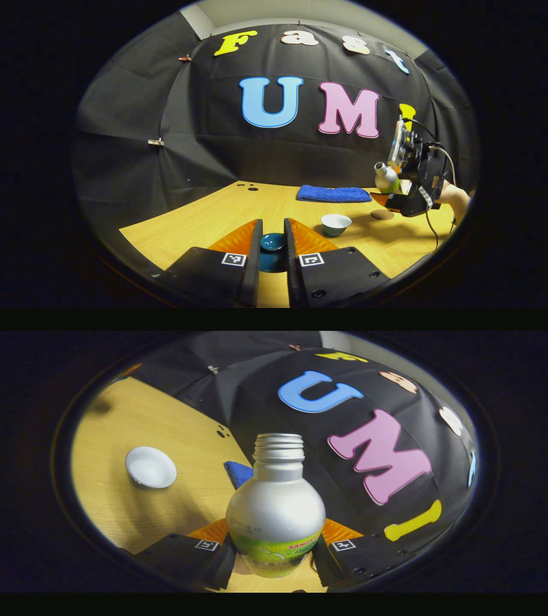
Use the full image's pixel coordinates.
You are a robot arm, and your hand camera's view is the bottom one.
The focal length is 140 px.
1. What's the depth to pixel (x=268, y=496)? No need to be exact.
Depth: 8 centimeters.
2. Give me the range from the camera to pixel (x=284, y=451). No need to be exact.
Depth: 8 centimeters.
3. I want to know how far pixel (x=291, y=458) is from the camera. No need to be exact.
9 centimeters from the camera.
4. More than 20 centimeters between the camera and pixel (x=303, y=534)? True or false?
false
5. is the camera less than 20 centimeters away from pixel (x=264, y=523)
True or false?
true
